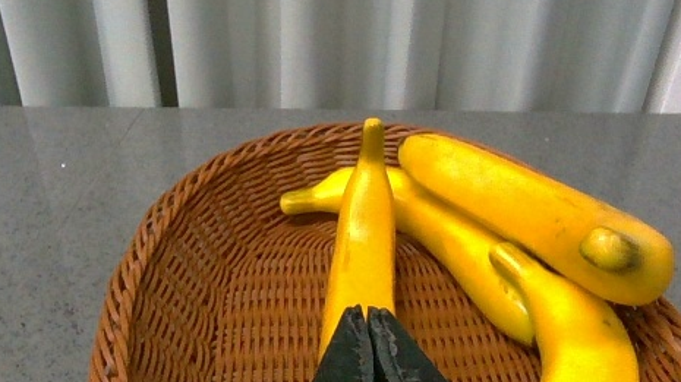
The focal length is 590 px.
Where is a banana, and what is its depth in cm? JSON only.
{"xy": [592, 242], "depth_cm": 21.2}
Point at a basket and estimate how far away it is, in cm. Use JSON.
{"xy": [204, 351], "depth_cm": 30.5}
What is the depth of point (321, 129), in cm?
42.0
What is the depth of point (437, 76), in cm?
64.8
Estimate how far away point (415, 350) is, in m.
0.08
